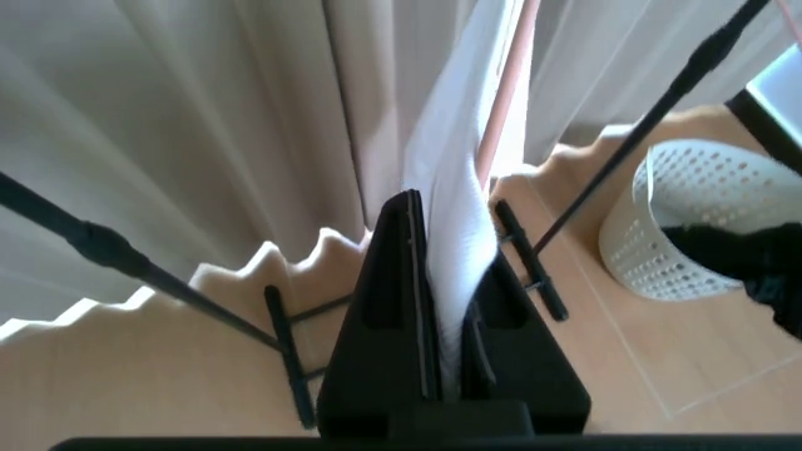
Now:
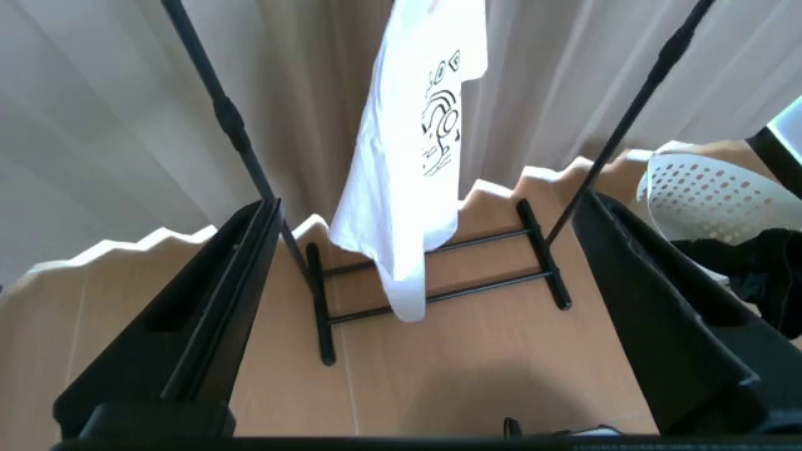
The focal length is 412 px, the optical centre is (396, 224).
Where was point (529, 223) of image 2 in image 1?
[511, 227]
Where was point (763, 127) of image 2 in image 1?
[742, 88]
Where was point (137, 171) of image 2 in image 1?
[23, 253]
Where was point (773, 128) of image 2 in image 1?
[751, 89]
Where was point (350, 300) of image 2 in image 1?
[324, 345]
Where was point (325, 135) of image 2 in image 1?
[264, 179]
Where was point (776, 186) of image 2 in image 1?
[776, 166]
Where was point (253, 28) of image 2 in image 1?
[133, 71]
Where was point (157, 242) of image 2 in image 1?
[81, 314]
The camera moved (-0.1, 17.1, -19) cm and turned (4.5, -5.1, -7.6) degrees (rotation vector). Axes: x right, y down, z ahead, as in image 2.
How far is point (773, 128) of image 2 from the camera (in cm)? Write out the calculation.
In image 1: (751, 89)
Lens distortion: small
Corrected for the turn = (751, 89) rotated by (-4.5, 5.1, 7.6) degrees = (827, 167)
Disparity in x = 827 - 773 = 54 px
Pixels from centre = 827 - 396 = 431 px
Depth = (focal length * move right - pixels from centre * move ahead) / disparity = (412 * (-0.1) - 431 * (-19)) / 54 = (-41.2 - (-8189)) / 54 = 8147.8 / 54 = 150.9 cm
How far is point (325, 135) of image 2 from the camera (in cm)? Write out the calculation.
In image 1: (264, 179)
Lens distortion: small
Corrected for the turn = (264, 179) rotated by (-4.5, 5.1, 7.6) degrees = (309, 198)
Disparity in y = 198 - 135 = 63 px
Pixels from centre = 198 - 224 = -26 px
Depth = (focal length * move down - pixels from centre * move ahead) / disparity = (412 * 17.1 - (-26) * (-19)) / 63 = (7045.2 - 494) / 63 = 6551.2 / 63 = 104.0 cm
